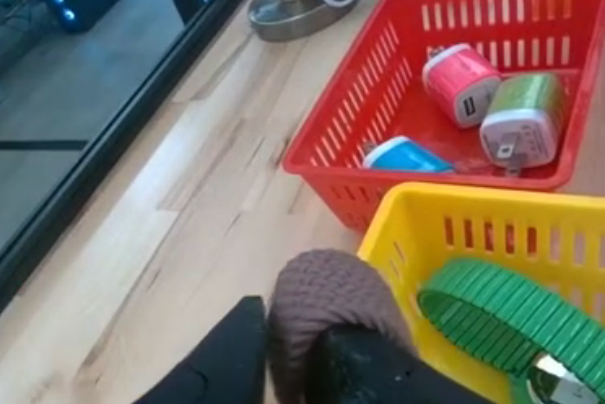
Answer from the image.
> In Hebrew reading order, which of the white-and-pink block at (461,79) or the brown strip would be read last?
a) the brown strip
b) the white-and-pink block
a
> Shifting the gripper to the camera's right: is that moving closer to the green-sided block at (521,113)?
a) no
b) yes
b
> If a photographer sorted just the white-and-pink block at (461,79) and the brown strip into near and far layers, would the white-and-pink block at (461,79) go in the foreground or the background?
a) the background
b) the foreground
a
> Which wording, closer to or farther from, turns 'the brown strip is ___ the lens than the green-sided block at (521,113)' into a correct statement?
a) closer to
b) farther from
a
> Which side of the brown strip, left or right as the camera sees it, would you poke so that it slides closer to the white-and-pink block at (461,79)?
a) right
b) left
b
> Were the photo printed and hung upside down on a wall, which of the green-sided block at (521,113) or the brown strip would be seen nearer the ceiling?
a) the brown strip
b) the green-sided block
a
